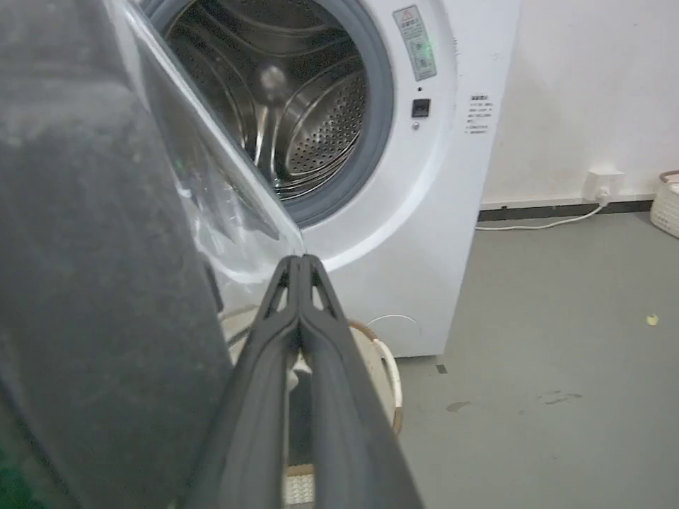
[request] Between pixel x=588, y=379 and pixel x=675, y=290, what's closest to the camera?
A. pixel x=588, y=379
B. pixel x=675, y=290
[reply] A
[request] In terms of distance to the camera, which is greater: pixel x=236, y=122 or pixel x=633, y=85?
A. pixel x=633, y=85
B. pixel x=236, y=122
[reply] A
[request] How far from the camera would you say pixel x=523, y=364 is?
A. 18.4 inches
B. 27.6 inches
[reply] B
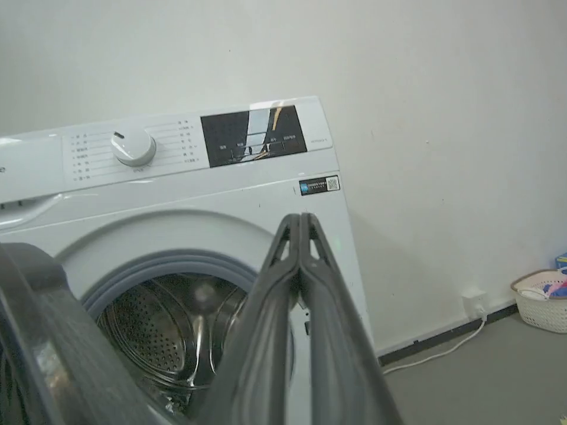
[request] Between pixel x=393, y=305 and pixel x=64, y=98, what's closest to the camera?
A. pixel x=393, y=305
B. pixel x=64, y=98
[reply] B
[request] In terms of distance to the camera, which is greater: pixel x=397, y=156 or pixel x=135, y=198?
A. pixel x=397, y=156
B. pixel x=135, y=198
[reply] A
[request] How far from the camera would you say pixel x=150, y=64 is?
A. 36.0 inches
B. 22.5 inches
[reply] A
